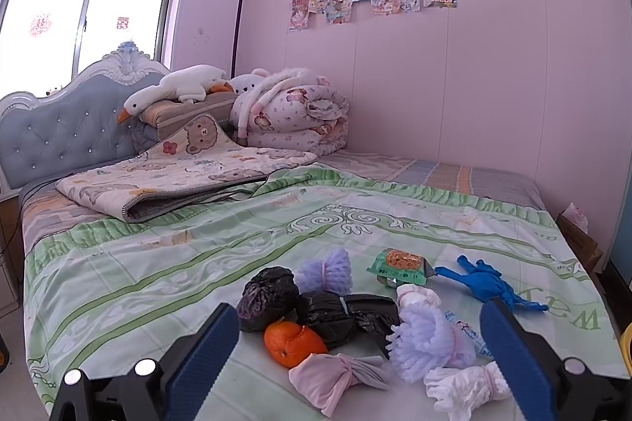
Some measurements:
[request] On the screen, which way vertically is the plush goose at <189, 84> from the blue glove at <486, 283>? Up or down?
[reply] Up
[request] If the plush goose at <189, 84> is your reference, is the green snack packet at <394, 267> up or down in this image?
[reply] Down
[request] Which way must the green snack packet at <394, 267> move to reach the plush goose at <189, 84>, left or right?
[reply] Left
